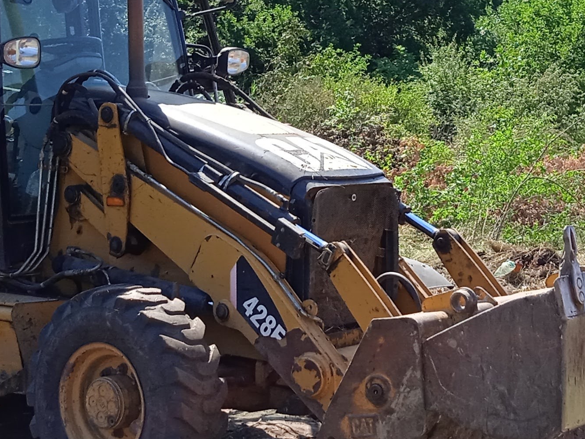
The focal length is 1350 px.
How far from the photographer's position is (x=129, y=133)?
5.97 m

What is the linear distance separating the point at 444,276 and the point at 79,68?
6.83 feet

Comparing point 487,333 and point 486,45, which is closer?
point 487,333

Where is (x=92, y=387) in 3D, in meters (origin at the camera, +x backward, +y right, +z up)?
(-5.61, -0.84, -0.70)

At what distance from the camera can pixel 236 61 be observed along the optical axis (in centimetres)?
673

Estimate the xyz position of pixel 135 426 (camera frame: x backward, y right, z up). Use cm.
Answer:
(-556, -65, -85)

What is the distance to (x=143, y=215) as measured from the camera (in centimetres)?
594

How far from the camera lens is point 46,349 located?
223 inches

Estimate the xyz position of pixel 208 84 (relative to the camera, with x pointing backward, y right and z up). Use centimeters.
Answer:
(-689, -43, 69)

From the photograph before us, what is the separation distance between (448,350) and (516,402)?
11.2 inches

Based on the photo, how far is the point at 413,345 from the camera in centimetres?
464

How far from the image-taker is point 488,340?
180 inches

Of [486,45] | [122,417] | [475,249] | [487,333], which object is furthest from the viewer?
[486,45]

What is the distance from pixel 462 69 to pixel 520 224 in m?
9.63

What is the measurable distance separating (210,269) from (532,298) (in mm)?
1591

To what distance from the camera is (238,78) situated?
278 inches

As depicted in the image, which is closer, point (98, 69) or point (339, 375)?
point (339, 375)

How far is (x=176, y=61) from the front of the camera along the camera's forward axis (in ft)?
22.4

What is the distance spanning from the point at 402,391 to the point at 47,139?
233cm

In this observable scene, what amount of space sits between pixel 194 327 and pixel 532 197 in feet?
28.1

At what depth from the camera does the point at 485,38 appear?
28500mm

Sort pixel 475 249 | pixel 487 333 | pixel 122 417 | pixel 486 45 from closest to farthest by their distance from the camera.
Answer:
pixel 487 333 → pixel 122 417 → pixel 475 249 → pixel 486 45
